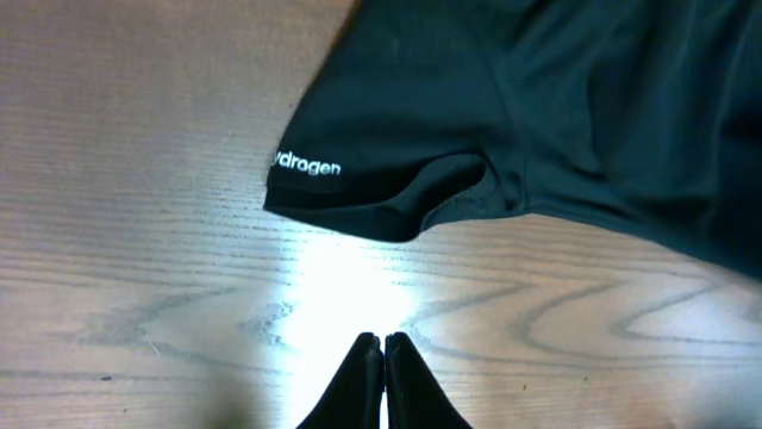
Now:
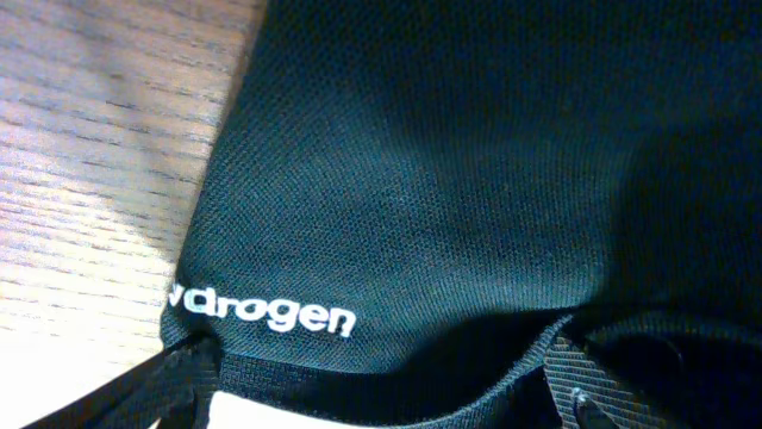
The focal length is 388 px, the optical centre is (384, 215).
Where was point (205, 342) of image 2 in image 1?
on the gripper
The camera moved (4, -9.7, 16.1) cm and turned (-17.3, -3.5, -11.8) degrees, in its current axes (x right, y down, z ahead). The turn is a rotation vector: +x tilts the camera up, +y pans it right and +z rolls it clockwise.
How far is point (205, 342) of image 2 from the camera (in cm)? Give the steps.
Same point in image 1: it moves with the camera, so can't triangulate
Estimated depth ≈ 8.9 cm
